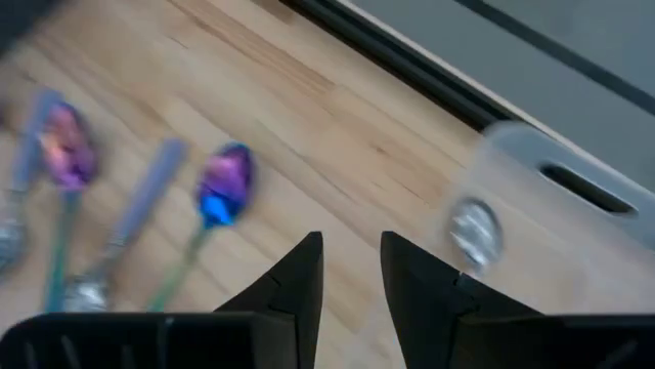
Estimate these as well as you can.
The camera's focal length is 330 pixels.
From where the camera stands, is the spot at (159,71) or the silver spoon bowl at (473,232) closer? the silver spoon bowl at (473,232)
I wonder if the spot at (365,120) is further away from the camera than the spot at (417,309). yes
depth from camera for the spot at (523,272)
Roughly is fine. 10 inches
Let me check the distance from the silver spoon bowl at (473,232) to the spot at (601,204). Roughly is fine. 3 inches
Length of the straight line joining the spot at (417,309) and the spot at (365,120)? Roughly is fine. 9 inches
distance camera the spot at (416,330)
Roughly is fine. 3 inches
